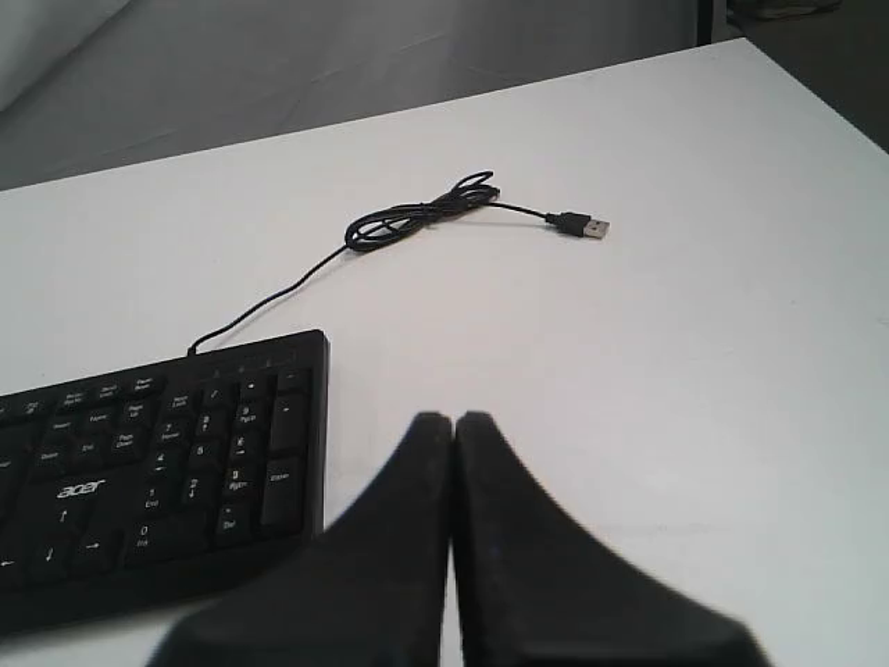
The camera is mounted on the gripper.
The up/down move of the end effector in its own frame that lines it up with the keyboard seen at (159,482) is 4.4 in down.
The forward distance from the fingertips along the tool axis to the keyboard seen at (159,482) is 6.5 in.
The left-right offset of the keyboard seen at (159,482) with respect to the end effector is 5.1 in to the left.
